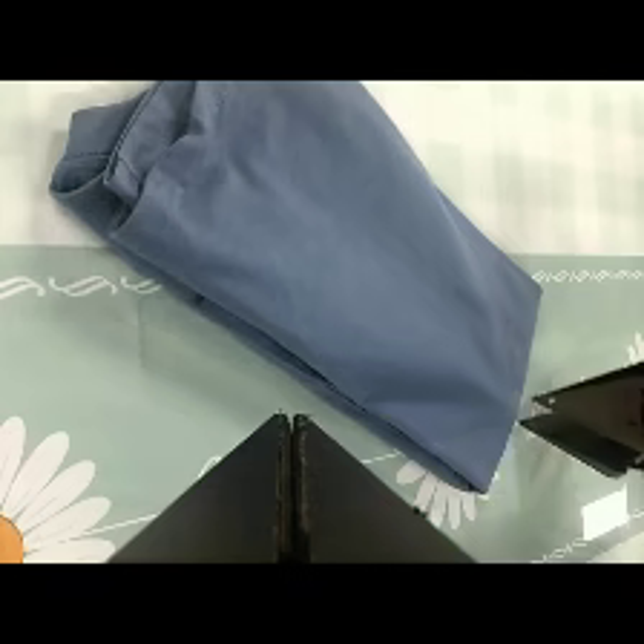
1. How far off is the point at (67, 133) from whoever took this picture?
It's roughly 12.4 in from the lens.
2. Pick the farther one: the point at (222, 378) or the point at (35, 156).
That would be the point at (222, 378).
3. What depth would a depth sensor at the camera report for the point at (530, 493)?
The camera is 20.9 in from the point at (530, 493).
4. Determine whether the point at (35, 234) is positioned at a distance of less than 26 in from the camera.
yes
